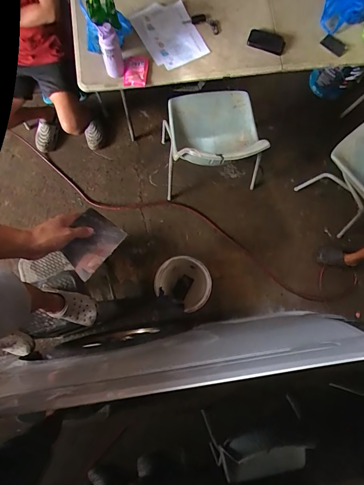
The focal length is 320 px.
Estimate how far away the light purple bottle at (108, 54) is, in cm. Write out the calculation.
Edge pixels: (104, 23), (118, 77)
True size ≈ 22.6 cm
Size in the image = √((118 - 104)² + (77 - 23)²) = 56 px
Depth = focal length × true size / size in the image = 320 × 22.6 / 56 = 129.1 cm
